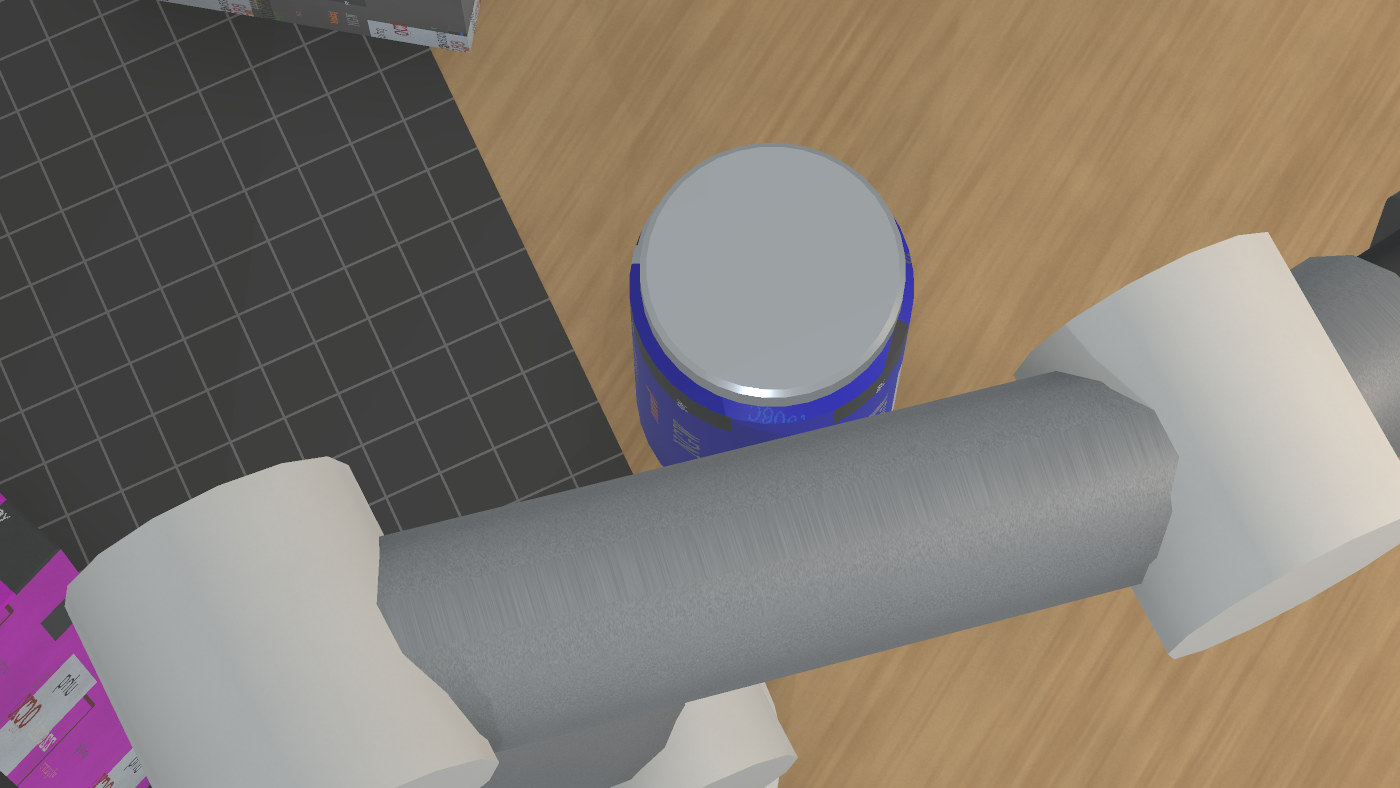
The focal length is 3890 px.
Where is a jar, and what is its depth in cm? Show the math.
Pixel: (766, 302)
Edge pixels: (631, 323), (909, 255)
Apparent size = sqrt((909 - 631)**2 + (323 - 255)**2) = 286 px
Real size ~ 8.8 cm
Depth = focal length * real size / apparent size = 3890 * 8.8 / 286 = 119.7 cm
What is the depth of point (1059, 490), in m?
0.955
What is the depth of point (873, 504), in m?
0.945
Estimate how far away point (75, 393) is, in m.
1.334
